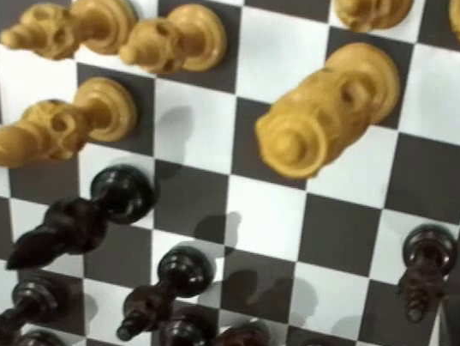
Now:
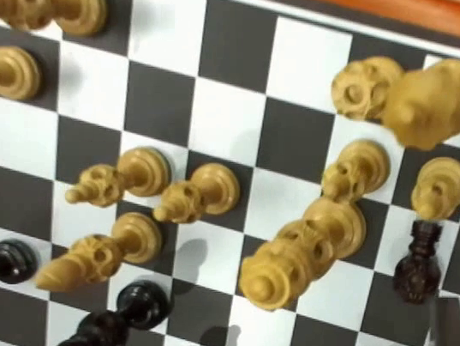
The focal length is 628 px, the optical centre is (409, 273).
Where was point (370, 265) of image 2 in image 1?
[394, 125]
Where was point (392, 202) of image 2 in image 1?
[419, 39]
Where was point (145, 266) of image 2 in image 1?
[119, 146]
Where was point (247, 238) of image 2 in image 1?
[240, 101]
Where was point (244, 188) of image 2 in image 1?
[232, 35]
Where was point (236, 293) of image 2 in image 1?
[233, 172]
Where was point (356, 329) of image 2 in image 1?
[380, 206]
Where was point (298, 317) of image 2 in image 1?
[309, 196]
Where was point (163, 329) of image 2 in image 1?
[149, 222]
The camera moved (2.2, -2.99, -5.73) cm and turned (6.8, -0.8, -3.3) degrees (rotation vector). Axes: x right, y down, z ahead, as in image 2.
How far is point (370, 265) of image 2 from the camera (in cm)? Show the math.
Match in image 1: (394, 125)
Lens distortion: small
Corrected for the turn = (394, 125) rotated by (-6.8, 0.8, 3.3) degrees = (409, 202)
Shift in y = 202 − 265 = -63 px
Pixels from centre = 202 − 273 = -71 px
Depth = (focal length × move down − pixels from centre × move ahead) ÷ shift = (628 × (-2.99) − (-71) × (-5.73)) ÷ (-63) = (-1877.72 − 406.83) ÷ (-63) = -2284.55 ÷ (-63) = 36.3 cm
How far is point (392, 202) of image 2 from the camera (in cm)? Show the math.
Match in image 1: (419, 39)
Lens distortion: small
Corrected for the turn = (419, 39) rotated by (-6.8, 0.8, 3.3) degrees = (438, 122)
Shift in y = 122 − 202 = -80 px
Pixels from centre = 122 − 273 = -151 px
Depth = (focal length × move down − pixels from centre × move ahead) ÷ shift = (628 × (-2.99) − (-151) × (-5.73)) ÷ (-80) = (-1877.72 − 865.23) ÷ (-80) = -2742.95 ÷ (-80) = 34.3 cm
